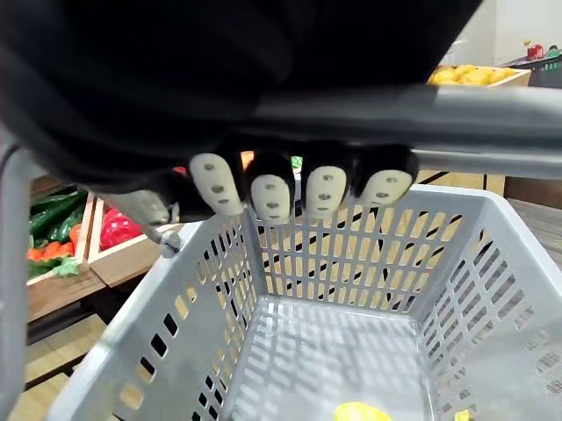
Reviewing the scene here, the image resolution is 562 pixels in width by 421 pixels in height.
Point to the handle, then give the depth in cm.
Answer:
(492, 104), 5.8 cm

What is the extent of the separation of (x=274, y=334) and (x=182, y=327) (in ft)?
0.58

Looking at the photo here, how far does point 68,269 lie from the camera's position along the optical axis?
1.467ft

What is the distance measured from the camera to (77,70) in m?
0.05

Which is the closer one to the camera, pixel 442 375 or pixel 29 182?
pixel 29 182

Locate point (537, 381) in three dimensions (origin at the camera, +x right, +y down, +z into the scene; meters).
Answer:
(0.145, 0.089, 0.141)

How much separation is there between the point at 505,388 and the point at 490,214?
14.0cm

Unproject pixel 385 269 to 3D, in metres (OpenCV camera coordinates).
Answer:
(0.153, 0.067, 0.364)

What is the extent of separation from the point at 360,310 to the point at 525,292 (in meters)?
0.21

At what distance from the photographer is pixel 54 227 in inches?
26.09

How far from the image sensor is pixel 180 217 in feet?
0.31

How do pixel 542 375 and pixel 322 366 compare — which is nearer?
pixel 542 375

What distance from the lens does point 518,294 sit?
6.96 inches

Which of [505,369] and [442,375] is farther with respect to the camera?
[442,375]

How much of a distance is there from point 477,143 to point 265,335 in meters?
0.33

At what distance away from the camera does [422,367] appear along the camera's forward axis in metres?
0.30

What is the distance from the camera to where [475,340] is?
222mm

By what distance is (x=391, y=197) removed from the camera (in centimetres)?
7.9
